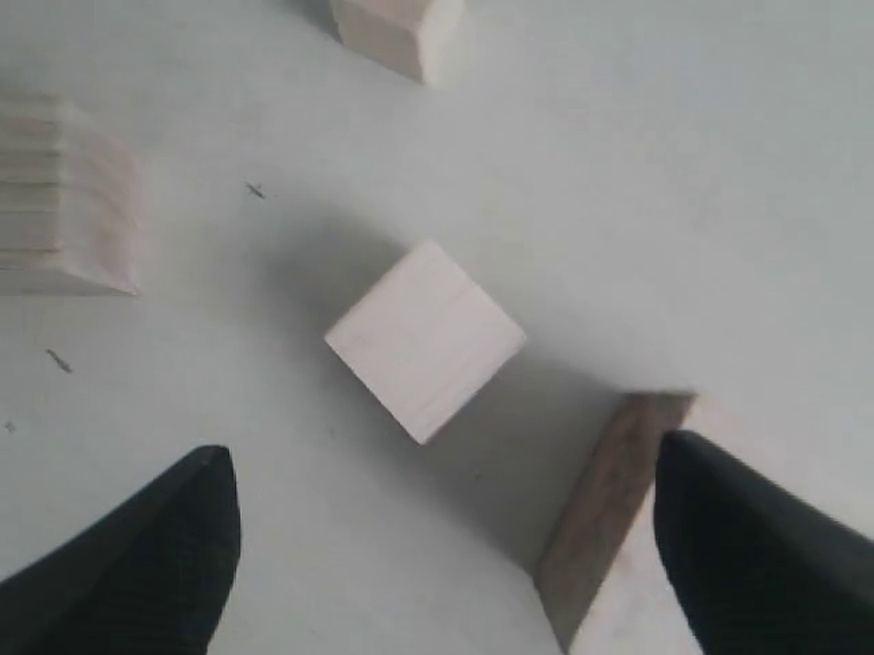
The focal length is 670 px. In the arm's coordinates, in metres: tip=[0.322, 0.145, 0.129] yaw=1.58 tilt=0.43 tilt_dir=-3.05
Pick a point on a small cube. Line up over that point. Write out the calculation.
Small cube: pixel (426, 337)
Going straight down, the gripper lands at: (445, 423)
Gap right in the image ≈ -0.007 m
Gap up in the image ≈ 0.028 m
Image right, in the arm's axes = (cos(yaw), sin(yaw)) = (cos(1.58), sin(1.58)) = (-0.009, 1.000)
Image up, in the arm's axes = (-sin(yaw), cos(yaw)) = (-1.000, -0.009)
Move = gap right × image right + gap up × image up = -0.007 × (-0.009, 1.000) + 0.028 × (-1.000, -0.009) = (-0.028, -0.007) m
New position = tip + move = (0.322, 0.145) + (-0.028, -0.007) = (0.294, 0.138) m
Distance to move = √((-0.028)² + (-0.007)²) = 0.029 m
Already lined up (within 0.02 m)? 0.029 ≥ 0.02, so no
